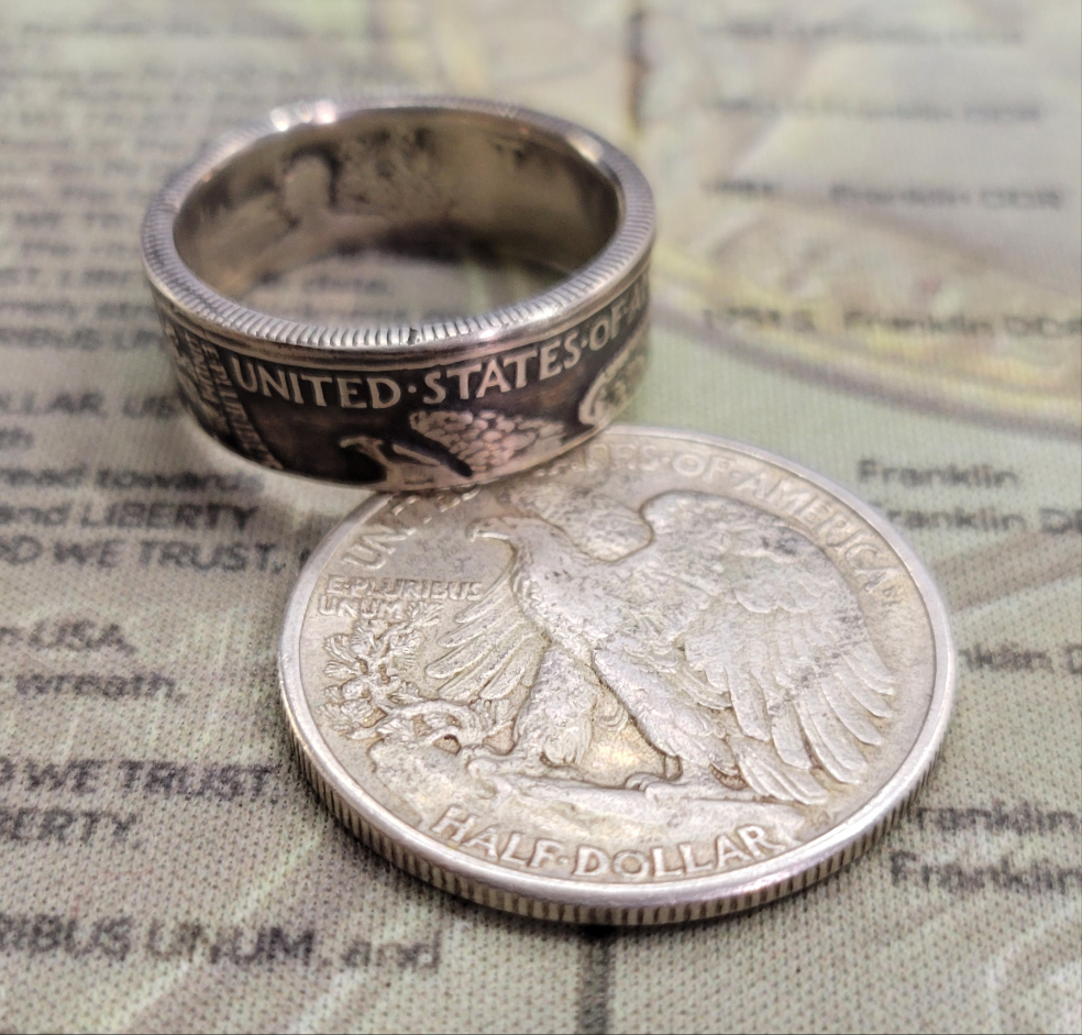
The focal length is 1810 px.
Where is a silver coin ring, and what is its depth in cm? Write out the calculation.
Location: (415, 364)
Opposite edges: (151, 285), (643, 289)
Apparent span = √((643 − 151)² + (289 − 285)²) = 492 px
True span ≈ 2.4 cm
Distance from the camera = focal length × true span / apparent span = 1810 × 2.4 / 492 = 8.8 cm
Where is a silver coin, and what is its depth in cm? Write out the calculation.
Location: (620, 680)
Opposite edges: (285, 691), (950, 674)
Apparent span = √((950 − 285)² + (691 − 674)²) = 665 px
True span ≈ 2.9 cm
Distance from the camera = focal length × true span / apparent span = 1810 × 2.9 / 665 = 7.9 cm
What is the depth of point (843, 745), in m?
0.077
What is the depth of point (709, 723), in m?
0.078
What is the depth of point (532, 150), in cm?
10.2
